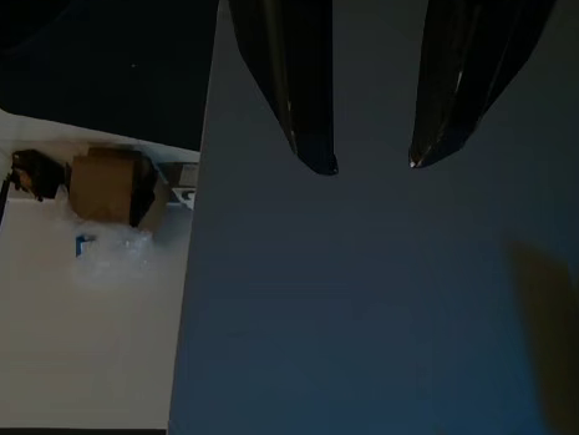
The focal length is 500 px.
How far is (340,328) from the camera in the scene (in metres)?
0.32

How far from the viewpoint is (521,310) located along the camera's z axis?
0.31 m

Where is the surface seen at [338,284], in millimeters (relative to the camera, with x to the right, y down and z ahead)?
(32, 43, 326)

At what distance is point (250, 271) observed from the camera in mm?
336

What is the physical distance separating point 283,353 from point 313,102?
9.92 inches

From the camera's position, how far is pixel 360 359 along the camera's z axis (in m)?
0.31

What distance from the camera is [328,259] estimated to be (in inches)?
13.09

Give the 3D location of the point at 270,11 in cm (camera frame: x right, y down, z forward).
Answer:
(-0.3, -2.9, 7.1)

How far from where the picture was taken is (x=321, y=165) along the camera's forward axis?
10.3 centimetres

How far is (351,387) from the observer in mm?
303

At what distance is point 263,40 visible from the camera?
0.249 ft

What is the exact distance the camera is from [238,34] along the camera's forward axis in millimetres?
80

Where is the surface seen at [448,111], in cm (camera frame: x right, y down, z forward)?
(2.7, -1.8, 8.4)
